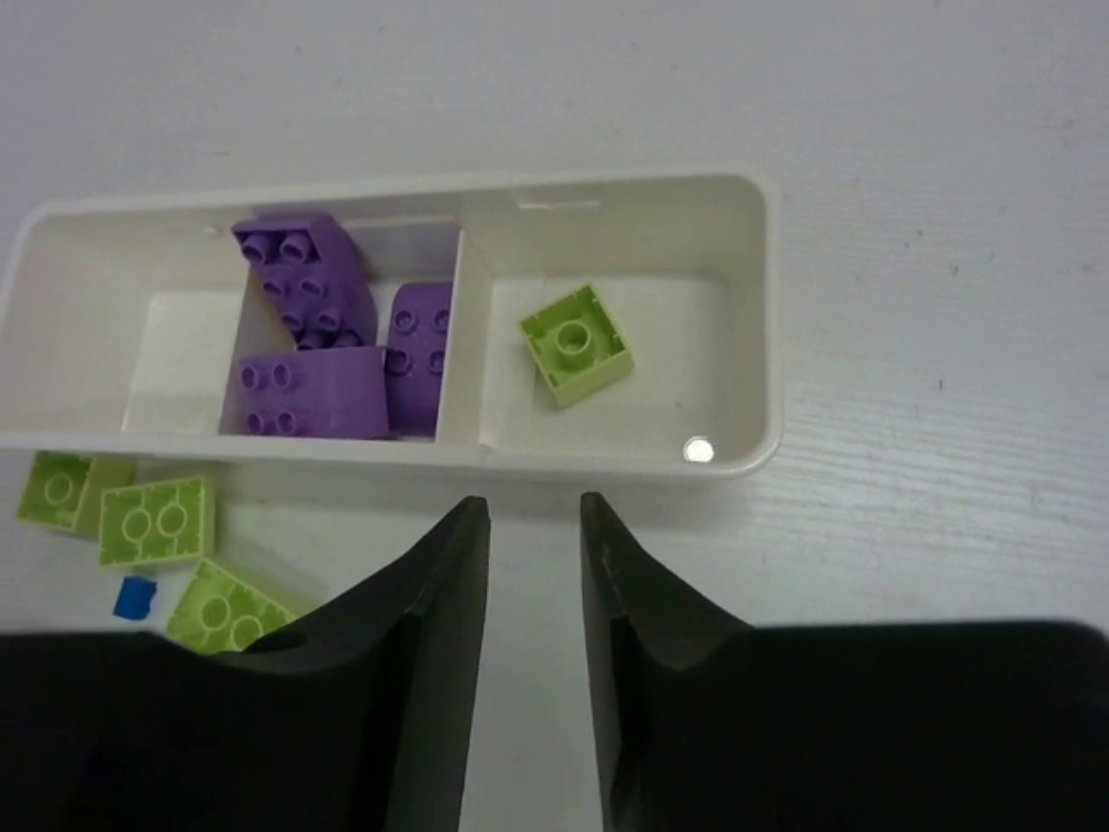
Query: Which way would a fan aimed from the purple block at column 324, row 394 at the lime-green brick at column 576, row 342 push the air, left or right as seen by the camera?
Result: right
Query: Which way would a fan aimed from the purple block at column 324, row 394 at the lime-green brick at column 576, row 342 push the air, right or left as seen by the camera?
Result: right
